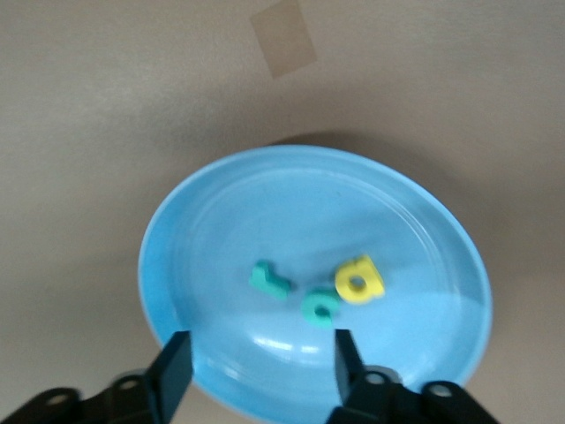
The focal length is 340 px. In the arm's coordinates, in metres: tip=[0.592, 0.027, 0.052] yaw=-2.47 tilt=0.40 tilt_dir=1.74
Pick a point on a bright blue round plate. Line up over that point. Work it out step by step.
Bright blue round plate: pixel (425, 221)
Spot straight below the gripper: (283, 286)
Gap right in the image ≈ 0.073 m
Gap up in the image ≈ 0.049 m
Image right, in the arm's axes = (cos(yaw), sin(yaw)) = (cos(-2.47), sin(-2.47)) = (-0.783, -0.622)
Image up, in the arm's axes = (-sin(yaw), cos(yaw)) = (0.622, -0.783)
Move = gap right * image right + gap up * image up = 0.073 * (-0.783, -0.622) + 0.049 * (0.622, -0.783) = (-0.027, -0.084) m
Goal = tip + move = (0.592, 0.027) + (-0.027, -0.084) = (0.565, -0.057) m
Distance to move = sqrt((-0.027)^2 + (-0.084)^2) = 0.088 m
Already lined up (within 0.02 m)? 0.088 >= 0.02, so no
